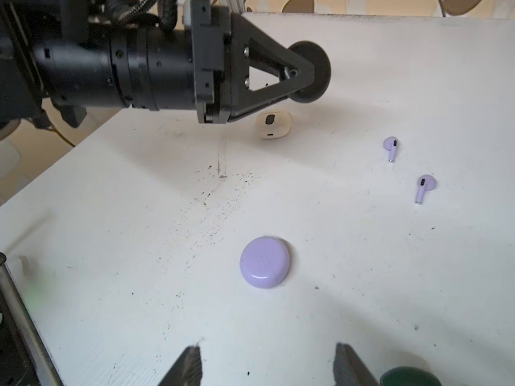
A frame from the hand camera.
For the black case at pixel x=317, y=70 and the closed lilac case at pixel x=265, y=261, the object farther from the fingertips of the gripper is the black case.
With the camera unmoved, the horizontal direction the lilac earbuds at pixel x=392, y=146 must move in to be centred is left.
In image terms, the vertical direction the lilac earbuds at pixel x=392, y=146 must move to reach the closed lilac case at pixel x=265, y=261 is down.
